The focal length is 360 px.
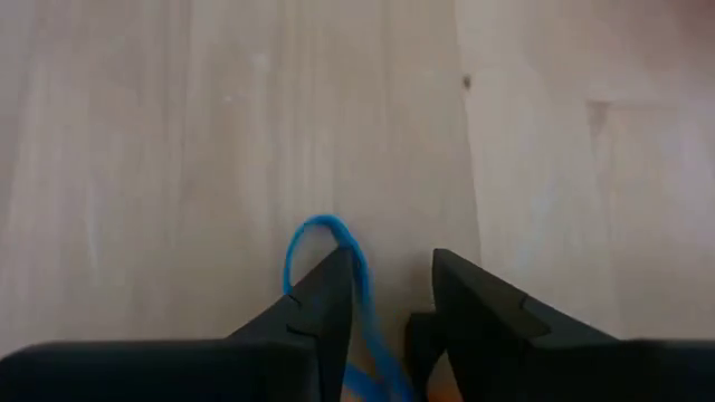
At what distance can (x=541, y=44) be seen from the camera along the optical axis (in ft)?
0.447

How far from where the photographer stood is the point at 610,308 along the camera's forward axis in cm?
11.9

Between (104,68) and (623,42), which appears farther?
(623,42)

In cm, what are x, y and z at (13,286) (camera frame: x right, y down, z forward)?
(-9.5, 2.3, 9.9)

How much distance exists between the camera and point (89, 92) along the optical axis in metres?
0.112

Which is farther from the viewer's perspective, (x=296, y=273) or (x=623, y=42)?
(x=623, y=42)

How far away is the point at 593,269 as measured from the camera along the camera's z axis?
121 millimetres

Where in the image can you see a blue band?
[324,241]

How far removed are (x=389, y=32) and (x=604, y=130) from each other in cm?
8.7

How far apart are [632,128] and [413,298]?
105mm

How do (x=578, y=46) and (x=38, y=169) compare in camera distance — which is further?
(x=578, y=46)

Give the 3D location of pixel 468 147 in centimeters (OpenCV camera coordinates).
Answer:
(3.7, -1.9, 12.4)

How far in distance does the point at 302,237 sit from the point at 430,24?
9.0 centimetres

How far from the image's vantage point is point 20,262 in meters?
0.100

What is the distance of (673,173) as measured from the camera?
0.132 meters

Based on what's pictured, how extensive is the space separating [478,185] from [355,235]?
45 mm

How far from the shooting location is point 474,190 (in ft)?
0.397

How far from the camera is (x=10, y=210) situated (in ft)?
0.337
